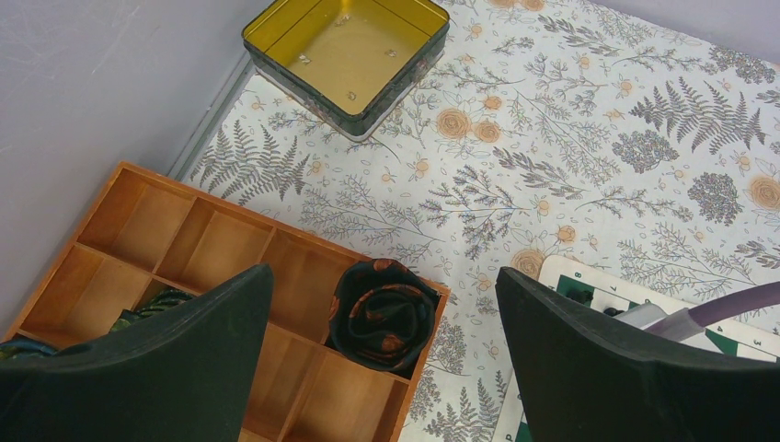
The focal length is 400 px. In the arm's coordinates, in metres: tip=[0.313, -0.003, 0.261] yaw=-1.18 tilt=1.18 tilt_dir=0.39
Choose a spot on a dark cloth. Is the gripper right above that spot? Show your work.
Dark cloth: at (383, 308)
Going straight down, the gripper lands at: (385, 317)
Error right in the picture ≈ -0.002 m
Error up in the picture ≈ 0.008 m
Picture right, in the arm's axes = (cos(yaw), sin(yaw)) = (cos(-1.18), sin(-1.18)) = (0.381, -0.925)
Picture up, in the arm's axes = (-sin(yaw), cos(yaw)) = (0.925, 0.381)
Move = error right · picture right + error up · picture up = -0.002 · (0.381, -0.925) + 0.008 · (0.925, 0.381) = (0.007, 0.005) m
Target = tip + move = (0.313, -0.003) + (0.007, 0.005) = (0.320, 0.002) m
Length of the move = √(0.007² + 0.005²) = 0.009 m
Lined up (within 0.02 m)? 0.009 < 0.02, so yes
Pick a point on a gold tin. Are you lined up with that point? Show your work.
Gold tin: at (345, 51)
Going straight down, the gripper lands at: (385, 317)
Error right in the picture ≈ -0.052 m
Error up in the picture ≈ 0.321 m
Picture right, in the arm's axes = (cos(yaw), sin(yaw)) = (cos(-1.18), sin(-1.18)) = (0.381, -0.925)
Picture up, in the arm's axes = (-sin(yaw), cos(yaw)) = (0.925, 0.381)
Move = error right · picture right + error up · picture up = -0.052 · (0.381, -0.925) + 0.321 · (0.925, 0.381) = (0.277, 0.170) m
Target = tip + move = (0.313, -0.003) + (0.277, 0.170) = (0.590, 0.167) m
Length of the move = √(0.277² + 0.170²) = 0.325 m
Lined up (within 0.02 m)? 0.325 ≥ 0.02, so no
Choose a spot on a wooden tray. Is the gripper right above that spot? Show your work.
Wooden tray: at (150, 216)
Going straight down, the gripper lands at: (385, 317)
Error right in the picture ≈ -0.247 m
Error up in the picture ≈ 0.104 m
Picture right, in the arm's axes = (cos(yaw), sin(yaw)) = (cos(-1.18), sin(-1.18)) = (0.381, -0.925)
Picture up, in the arm's axes = (-sin(yaw), cos(yaw)) = (0.925, 0.381)
Move = error right · picture right + error up · picture up = -0.247 · (0.381, -0.925) + 0.104 · (0.925, 0.381) = (0.002, 0.268) m
Target = tip + move = (0.313, -0.003) + (0.002, 0.268) = (0.315, 0.265) m
Length of the move = √(0.002² + 0.268²) = 0.268 m
Lined up (within 0.02 m)? 0.268 ≥ 0.02, so no
